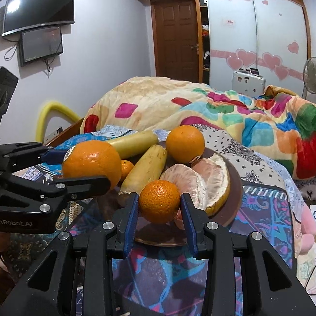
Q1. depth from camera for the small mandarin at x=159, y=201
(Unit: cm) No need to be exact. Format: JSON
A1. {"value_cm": 11}

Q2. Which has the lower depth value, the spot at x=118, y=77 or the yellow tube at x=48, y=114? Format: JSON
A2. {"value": "yellow tube at x=48, y=114"}

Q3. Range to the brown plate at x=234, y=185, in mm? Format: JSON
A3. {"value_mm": 174}

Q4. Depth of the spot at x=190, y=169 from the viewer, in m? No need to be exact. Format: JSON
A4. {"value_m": 0.17}

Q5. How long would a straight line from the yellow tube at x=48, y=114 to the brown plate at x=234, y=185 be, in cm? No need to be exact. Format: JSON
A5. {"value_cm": 138}

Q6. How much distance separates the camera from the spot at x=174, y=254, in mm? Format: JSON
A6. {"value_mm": 130}

